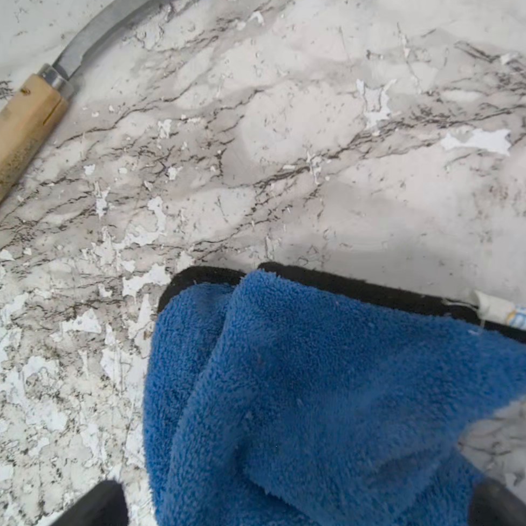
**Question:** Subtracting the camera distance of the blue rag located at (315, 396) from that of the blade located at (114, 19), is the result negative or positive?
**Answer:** Positive

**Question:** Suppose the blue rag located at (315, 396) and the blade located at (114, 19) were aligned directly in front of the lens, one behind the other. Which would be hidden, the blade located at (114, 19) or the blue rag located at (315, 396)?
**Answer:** The blade

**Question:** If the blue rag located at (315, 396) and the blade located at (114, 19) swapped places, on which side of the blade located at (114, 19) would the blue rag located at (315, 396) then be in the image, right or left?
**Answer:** Left

